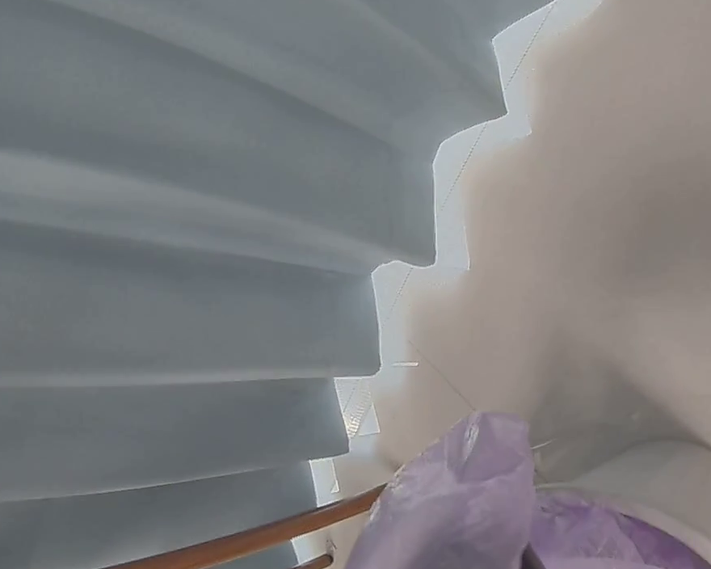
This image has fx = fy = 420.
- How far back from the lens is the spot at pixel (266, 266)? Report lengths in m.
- Approximately 0.529 meters
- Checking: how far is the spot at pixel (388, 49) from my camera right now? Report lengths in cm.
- Approximately 39.7 centimeters
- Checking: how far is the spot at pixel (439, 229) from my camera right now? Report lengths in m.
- Approximately 0.593 meters
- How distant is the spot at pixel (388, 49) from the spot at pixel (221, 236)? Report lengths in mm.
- Approximately 258 millimeters
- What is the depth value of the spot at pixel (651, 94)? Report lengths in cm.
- Approximately 35.8 centimeters
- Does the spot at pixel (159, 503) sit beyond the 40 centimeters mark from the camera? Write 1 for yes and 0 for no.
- 1
